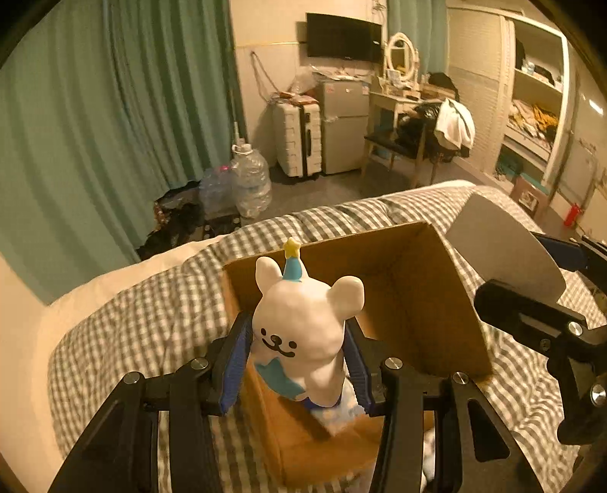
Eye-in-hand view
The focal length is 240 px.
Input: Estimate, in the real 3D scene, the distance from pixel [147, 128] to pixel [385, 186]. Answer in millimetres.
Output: Around 1931 mm
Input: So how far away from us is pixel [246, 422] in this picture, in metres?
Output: Around 0.189 m
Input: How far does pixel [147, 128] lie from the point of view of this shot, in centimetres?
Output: Around 135.2 cm
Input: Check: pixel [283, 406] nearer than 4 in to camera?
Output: No
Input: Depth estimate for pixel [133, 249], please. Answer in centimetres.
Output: Around 111.3 cm
